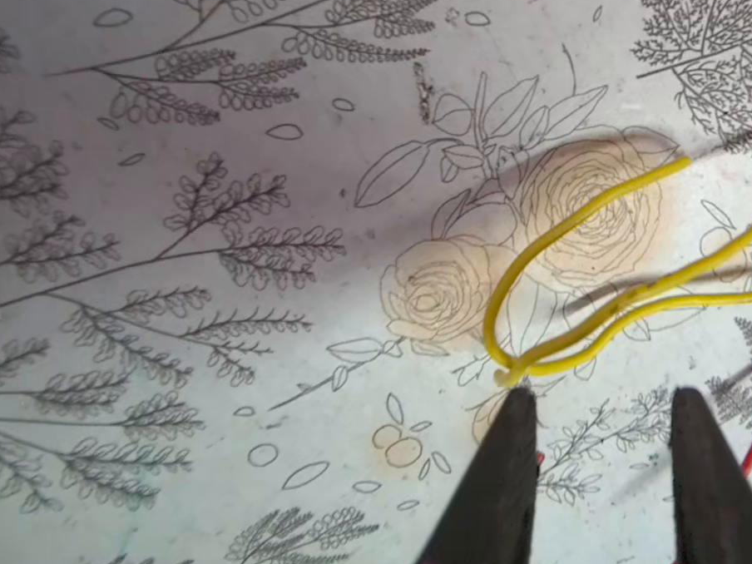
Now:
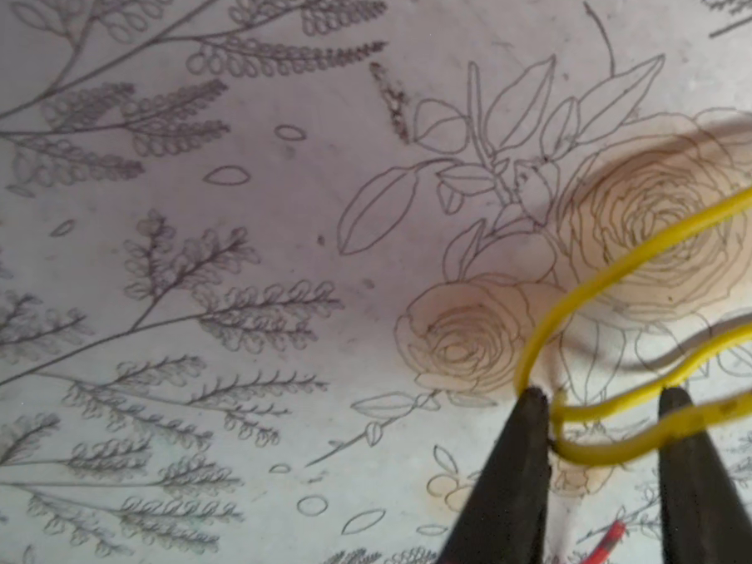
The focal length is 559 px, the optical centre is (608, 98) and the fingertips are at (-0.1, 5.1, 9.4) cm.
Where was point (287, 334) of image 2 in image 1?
[291, 274]
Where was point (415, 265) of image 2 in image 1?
[410, 222]
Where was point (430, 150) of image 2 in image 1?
[441, 131]
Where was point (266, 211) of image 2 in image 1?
[306, 164]
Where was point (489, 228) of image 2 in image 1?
[472, 196]
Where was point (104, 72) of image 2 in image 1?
[216, 40]
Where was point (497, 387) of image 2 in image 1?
[452, 337]
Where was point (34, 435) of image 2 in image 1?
[16, 361]
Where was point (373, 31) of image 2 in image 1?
[422, 41]
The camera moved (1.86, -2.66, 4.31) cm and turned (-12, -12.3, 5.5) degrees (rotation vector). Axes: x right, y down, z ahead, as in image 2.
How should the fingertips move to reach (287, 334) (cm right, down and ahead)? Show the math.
Same point in image 1: (291, 274)
Lens distortion: small
Corrected for the turn = (291, 274) rotated by (12, 12.3, -5.5) degrees = (455, 162)
Shift in y = 162 - 334 = -172 px
Pixels from centre = 162 - 98 = 64 px
Depth = (focal length * move down - pixels from centre * move ahead) / shift = (559 * (-2.66) - 64 * 4.31) / (-172) = (-1486.94 - 275.84) / (-172) = -1762.78 / (-172) = 10.2 cm
Right of the camera ~ -5.8 cm
Down from the camera ~ 4.1 cm
From the fingertips = (right, down, depth) - fingertips = (-5.8, 4.1, 10.2) - (-0.1, 5.1, 9.4) = (-5.7, -1.0, 0.8) cm
Between the fingers? no
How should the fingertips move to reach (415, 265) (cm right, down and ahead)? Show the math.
Same point in image 1: (410, 222)
Lens distortion: small
Corrected for the turn = (410, 222) rotated by (12, 12.3, -5.5) degrees = (547, 111)
Shift in y = 111 - 265 = -154 px
Pixels from centre = 111 - 98 = 13 px
Depth = (focal length * move down - pixels from centre * move ahead) / shift = (559 * (-2.66) - 13 * 4.31) / (-154) = (-1486.94 - 56.03) / (-154) = -1542.97 / (-154) = 10.0 cm
Right of the camera ~ -3.5 cm
Down from the camera ~ 2.8 cm
From the fingertips = (right, down, depth) - fingertips = (-3.5, 2.8, 10.0) - (-0.1, 5.1, 9.4) = (-3.4, -2.3, 0.6) cm
Between the fingers? no
